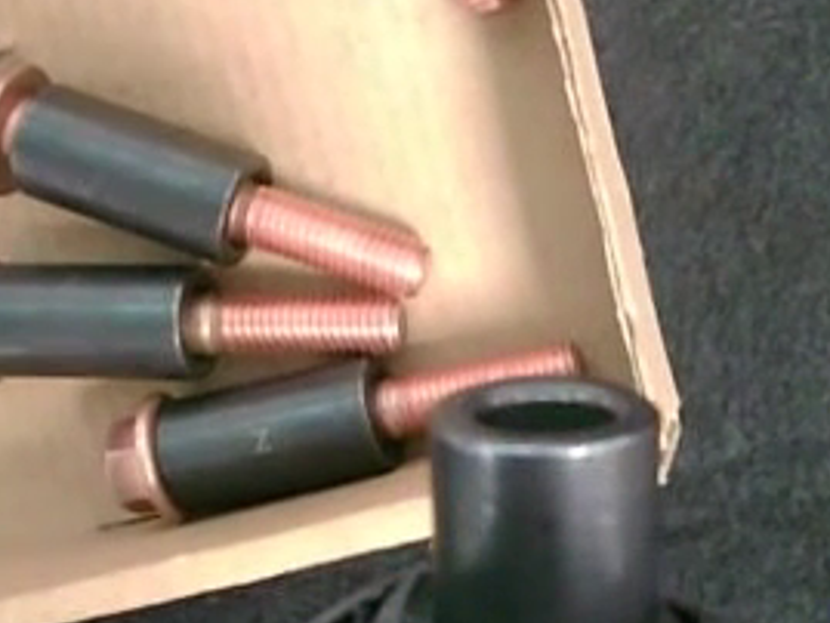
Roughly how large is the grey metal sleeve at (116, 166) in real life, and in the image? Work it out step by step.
True span: about 3.5 cm
Opposite edges: (9, 130), (228, 204)
Span in the image = sqrt((228 - 9)^2 + (204 - 130)^2) = 231 px
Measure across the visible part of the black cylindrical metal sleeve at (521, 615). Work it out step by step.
True span: about 1.9 cm
Opposite edges: (436, 617), (655, 613)
Span in the image = sqrt((655 - 436)^2 + (617 - 613)^2) = 219 px
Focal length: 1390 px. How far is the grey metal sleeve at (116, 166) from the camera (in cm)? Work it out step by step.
Distance = focal length * true span / span in the image = 1390 * 3.5 / 231 = 21.1 cm
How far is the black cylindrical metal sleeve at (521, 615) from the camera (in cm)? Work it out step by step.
Distance = focal length * true span / span in the image = 1390 * 1.9 / 219 = 12.1 cm
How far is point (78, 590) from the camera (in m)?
0.20
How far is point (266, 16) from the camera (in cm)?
21.7
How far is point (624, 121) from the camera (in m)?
0.21
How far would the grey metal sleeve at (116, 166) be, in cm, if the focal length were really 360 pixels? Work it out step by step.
Distance = focal length * true span / span in the image = 360 * 3.5 / 231 = 5.5 cm
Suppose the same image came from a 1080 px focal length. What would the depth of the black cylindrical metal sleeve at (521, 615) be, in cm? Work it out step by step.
Distance = focal length * true span / span in the image = 1080 * 1.9 / 219 = 9.4 cm
